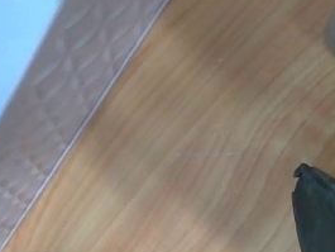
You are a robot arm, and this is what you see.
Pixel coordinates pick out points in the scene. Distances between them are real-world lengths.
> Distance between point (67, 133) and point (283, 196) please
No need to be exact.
73 mm.
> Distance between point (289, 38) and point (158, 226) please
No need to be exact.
78 mm.
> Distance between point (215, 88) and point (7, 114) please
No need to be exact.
61 mm.
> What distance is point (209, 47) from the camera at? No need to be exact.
160 mm.
